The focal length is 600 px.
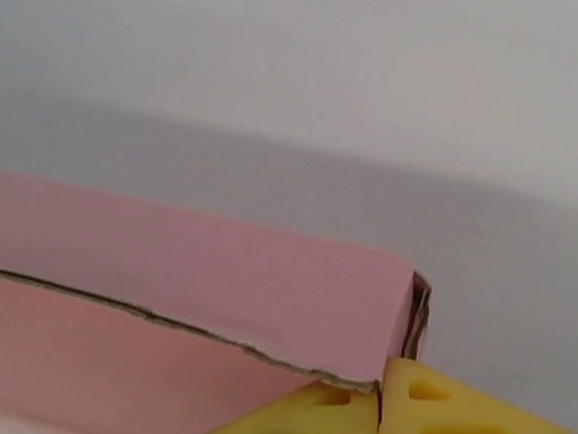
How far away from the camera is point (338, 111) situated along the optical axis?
0.238 metres

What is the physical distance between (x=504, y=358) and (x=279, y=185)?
0.335ft

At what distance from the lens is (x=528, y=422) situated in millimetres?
71

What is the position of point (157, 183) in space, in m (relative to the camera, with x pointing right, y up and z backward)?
(-0.050, 0.013, -0.239)

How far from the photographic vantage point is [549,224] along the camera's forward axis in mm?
204

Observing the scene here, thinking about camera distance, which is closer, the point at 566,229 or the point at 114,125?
the point at 566,229

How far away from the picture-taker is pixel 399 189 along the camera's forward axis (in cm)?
22.0

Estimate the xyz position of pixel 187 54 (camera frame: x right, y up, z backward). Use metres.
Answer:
(-0.044, 0.071, -0.263)

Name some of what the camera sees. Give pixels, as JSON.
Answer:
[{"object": "box", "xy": [184, 280]}]

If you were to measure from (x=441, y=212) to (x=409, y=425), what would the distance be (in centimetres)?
14.9

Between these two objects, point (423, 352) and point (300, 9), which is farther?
point (300, 9)

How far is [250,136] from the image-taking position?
0.240 m

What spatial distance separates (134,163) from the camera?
0.803 feet

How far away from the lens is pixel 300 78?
247mm

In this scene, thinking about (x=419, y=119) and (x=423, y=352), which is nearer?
(x=423, y=352)

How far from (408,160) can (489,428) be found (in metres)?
0.161

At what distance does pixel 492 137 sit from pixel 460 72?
0.109 feet

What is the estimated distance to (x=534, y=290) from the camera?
0.645 feet
